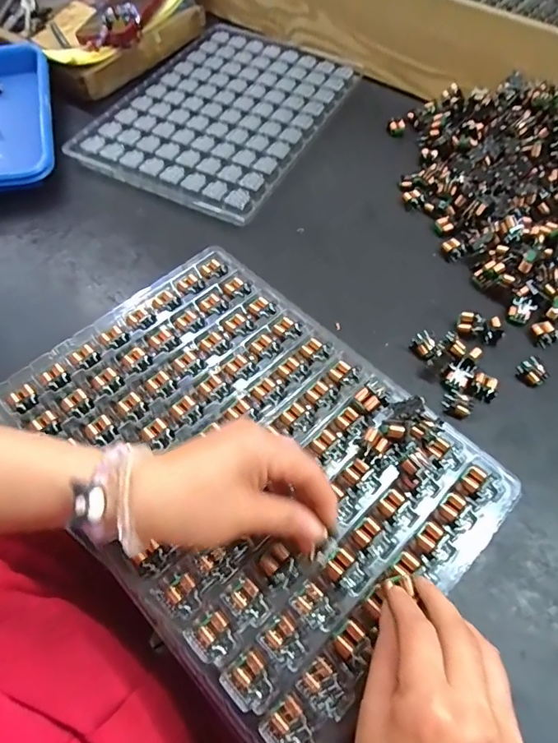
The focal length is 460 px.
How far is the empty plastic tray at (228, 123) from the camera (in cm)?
57.8
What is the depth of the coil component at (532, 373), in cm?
40.0
